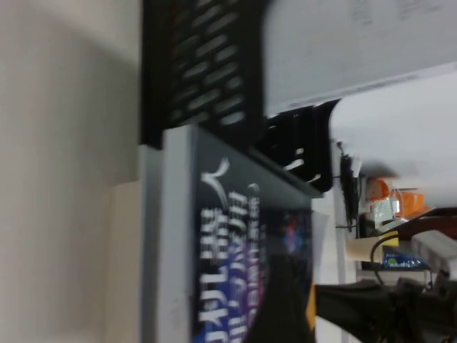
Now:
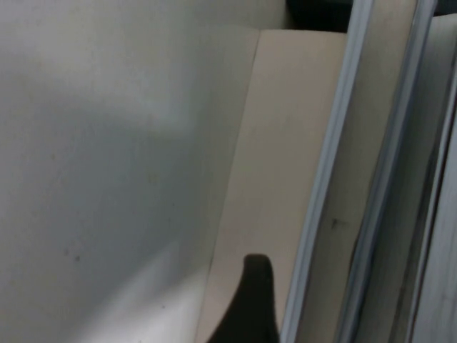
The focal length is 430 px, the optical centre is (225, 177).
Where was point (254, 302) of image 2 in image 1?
on the gripper
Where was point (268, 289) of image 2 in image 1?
on the gripper
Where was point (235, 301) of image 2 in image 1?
on the gripper
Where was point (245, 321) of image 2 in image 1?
on the gripper
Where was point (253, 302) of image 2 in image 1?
on the gripper
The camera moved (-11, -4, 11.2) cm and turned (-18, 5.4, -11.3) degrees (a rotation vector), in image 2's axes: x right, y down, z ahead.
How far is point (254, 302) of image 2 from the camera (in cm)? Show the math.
Same point in image 1: it moves with the camera, so can't triangulate
Depth by eye ≈ 8.5 cm
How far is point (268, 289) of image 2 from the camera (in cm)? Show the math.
Same point in image 1: it moves with the camera, so can't triangulate
Depth by eye ≈ 9.1 cm
